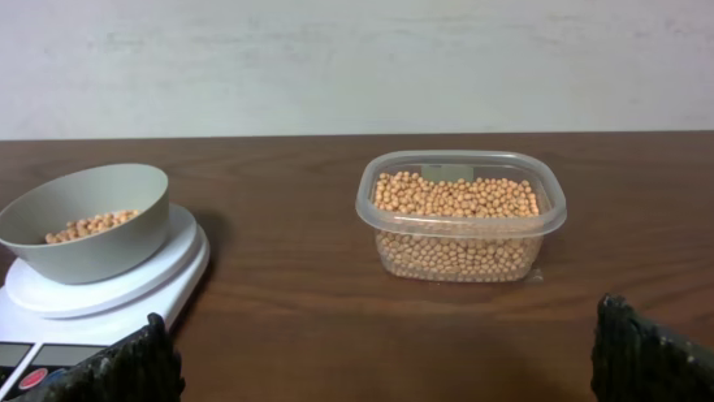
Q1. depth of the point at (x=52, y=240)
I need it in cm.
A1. About 34.7 centimetres

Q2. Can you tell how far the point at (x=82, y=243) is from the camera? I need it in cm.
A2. About 28.7 centimetres

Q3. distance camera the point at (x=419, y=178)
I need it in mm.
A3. About 389 millimetres

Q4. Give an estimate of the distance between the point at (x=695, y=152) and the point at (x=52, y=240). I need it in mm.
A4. About 695 millimetres

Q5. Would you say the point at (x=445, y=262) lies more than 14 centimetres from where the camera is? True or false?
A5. True

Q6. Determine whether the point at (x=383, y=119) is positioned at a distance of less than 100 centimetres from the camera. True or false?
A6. True

